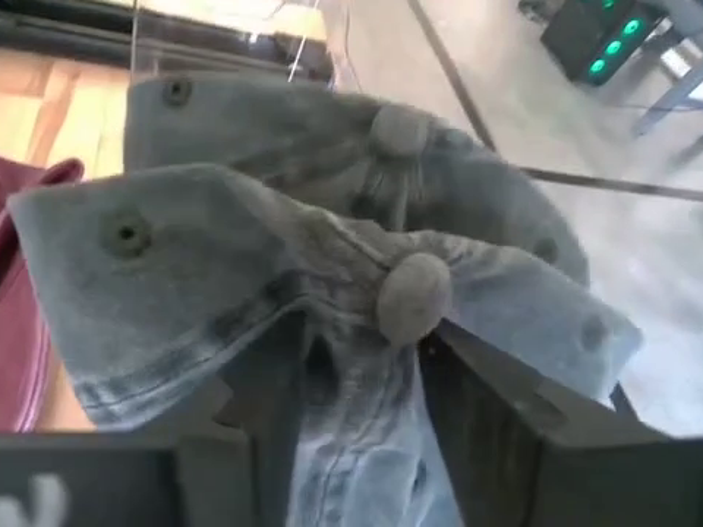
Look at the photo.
If the picture were reflected across its vertical centre line, is the top button near (x=412, y=297) then to the right or left of the grey-green cap near (x=280, y=251)?
left
From the camera's view, the space between the top button near (x=412, y=297) and the grey-green cap near (x=280, y=251) lies on which side of the top button near (x=412, y=297), right or left?
left
